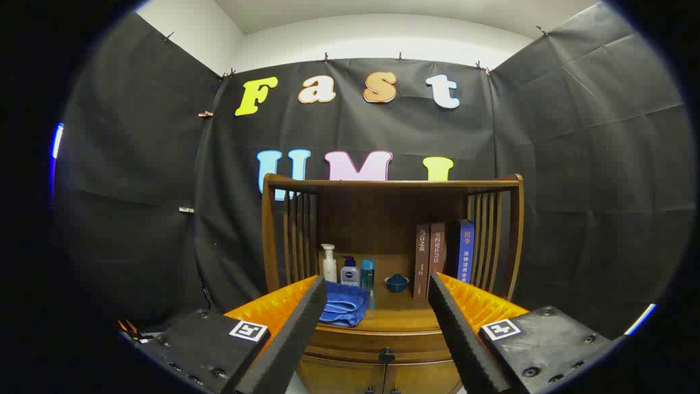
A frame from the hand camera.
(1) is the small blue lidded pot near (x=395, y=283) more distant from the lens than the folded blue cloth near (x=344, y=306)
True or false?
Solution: True.
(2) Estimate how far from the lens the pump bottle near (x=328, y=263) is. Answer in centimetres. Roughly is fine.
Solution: ~65 centimetres.
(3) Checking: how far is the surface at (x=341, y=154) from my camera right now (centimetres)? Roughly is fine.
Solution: ~114 centimetres.
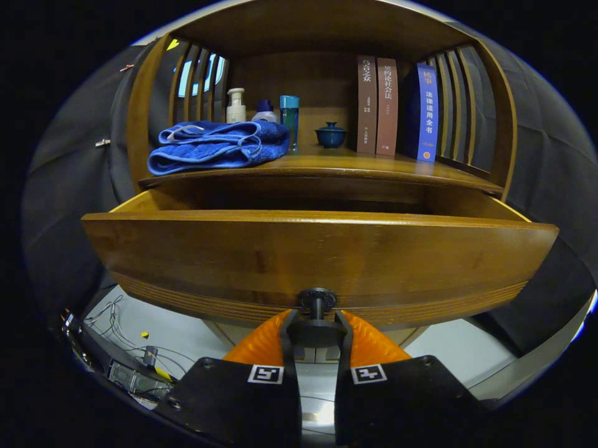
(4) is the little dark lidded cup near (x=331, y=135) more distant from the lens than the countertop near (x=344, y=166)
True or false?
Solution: True.
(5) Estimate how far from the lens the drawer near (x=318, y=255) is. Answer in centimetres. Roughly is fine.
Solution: ~13 centimetres.
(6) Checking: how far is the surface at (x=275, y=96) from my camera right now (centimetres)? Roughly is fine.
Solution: ~44 centimetres.
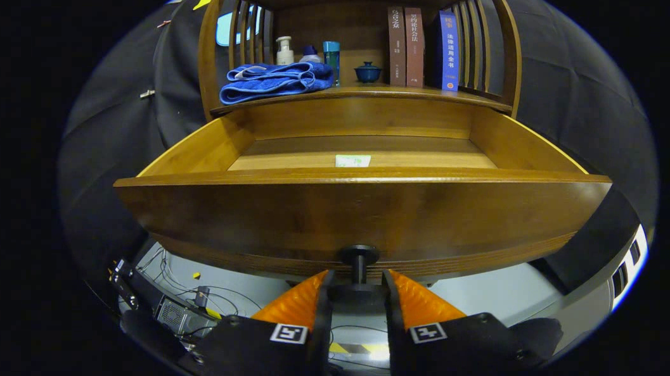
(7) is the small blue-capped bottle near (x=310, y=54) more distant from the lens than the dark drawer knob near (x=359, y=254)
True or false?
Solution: True.
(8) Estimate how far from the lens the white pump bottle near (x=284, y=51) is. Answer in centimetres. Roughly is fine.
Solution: ~40 centimetres.
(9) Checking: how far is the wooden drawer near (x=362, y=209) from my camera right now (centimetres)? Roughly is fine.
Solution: ~11 centimetres.
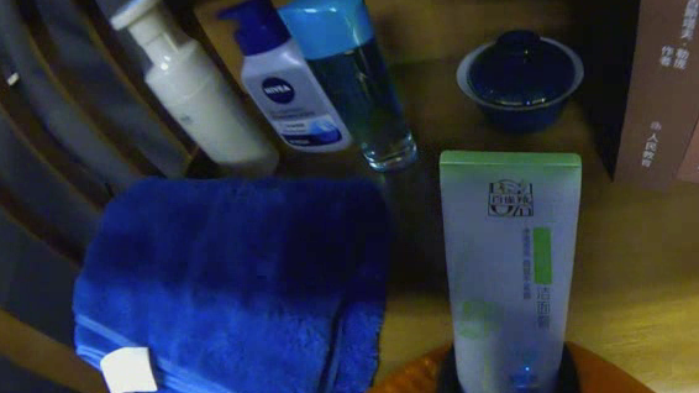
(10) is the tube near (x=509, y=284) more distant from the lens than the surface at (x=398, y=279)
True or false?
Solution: False.
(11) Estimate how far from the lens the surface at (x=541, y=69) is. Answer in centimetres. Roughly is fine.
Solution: ~20 centimetres.
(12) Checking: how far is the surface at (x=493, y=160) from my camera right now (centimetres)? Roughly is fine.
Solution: ~8 centimetres.
